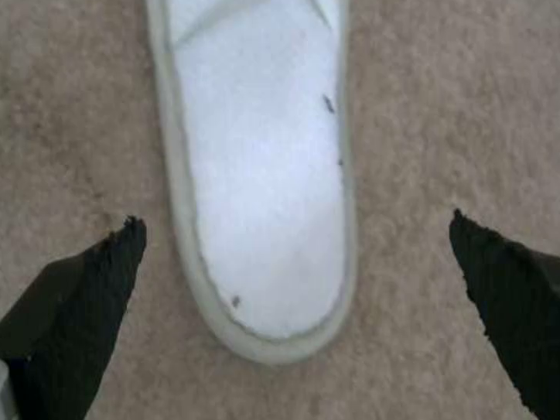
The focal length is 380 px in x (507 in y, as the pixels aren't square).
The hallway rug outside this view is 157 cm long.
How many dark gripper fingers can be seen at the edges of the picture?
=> Two fingers
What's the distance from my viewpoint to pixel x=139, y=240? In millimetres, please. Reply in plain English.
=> Pixel x=139, y=240 sits 115 mm from the camera.
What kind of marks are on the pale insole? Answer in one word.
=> Specks
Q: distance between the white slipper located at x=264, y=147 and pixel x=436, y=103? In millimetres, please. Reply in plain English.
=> In the real scene, the white slipper located at x=264, y=147 and pixel x=436, y=103 are separated by 121 mm, point to point.
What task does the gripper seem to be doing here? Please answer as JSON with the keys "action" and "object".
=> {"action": "reaching to pick up", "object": "slipper"}
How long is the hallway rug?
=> 157 cm
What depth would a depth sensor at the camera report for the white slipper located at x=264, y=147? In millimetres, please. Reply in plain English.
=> The camera is separated from the white slipper located at x=264, y=147 by 178 mm.
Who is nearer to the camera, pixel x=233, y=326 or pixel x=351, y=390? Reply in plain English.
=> Depth-wise, of pixel x=233, y=326 and pixel x=351, y=390, the nearer is pixel x=233, y=326.
